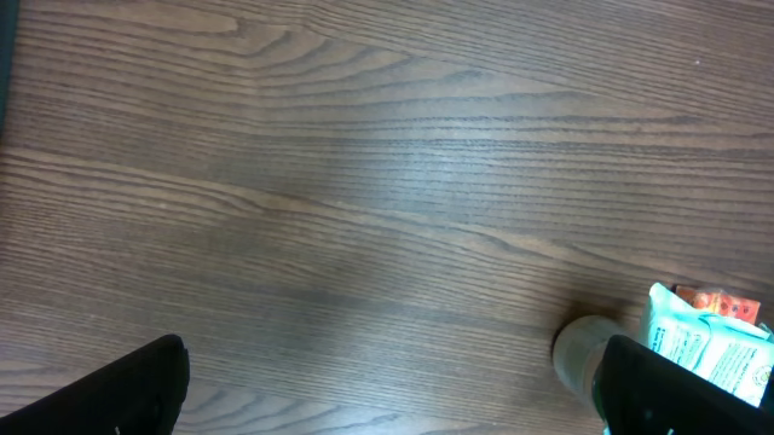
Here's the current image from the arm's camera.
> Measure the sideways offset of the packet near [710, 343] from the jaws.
right 18.1 cm
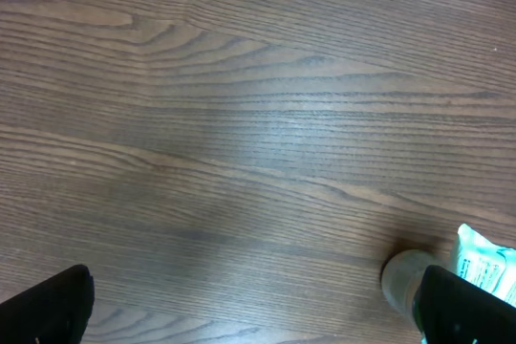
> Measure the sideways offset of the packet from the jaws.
right 18.2 cm
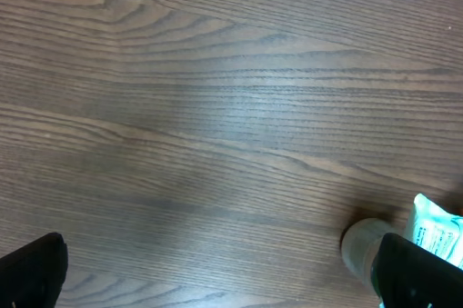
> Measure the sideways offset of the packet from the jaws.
right 18.1 cm
